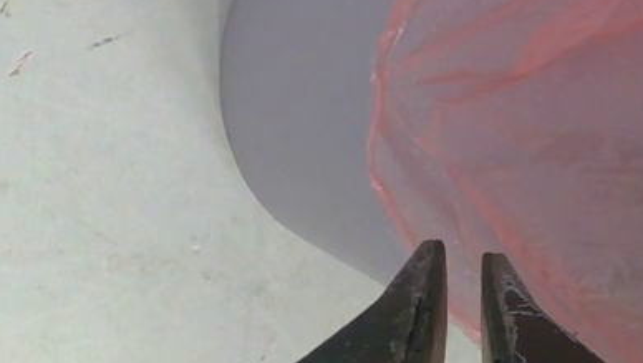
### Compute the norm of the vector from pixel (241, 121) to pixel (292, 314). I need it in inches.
Roughly 4 in.

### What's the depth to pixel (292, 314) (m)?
Roughly 0.38 m.

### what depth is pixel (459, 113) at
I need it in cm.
Roughly 19 cm.

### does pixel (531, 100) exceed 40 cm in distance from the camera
Nope.

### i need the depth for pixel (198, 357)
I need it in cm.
Roughly 35 cm.

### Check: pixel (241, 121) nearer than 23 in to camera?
Yep.

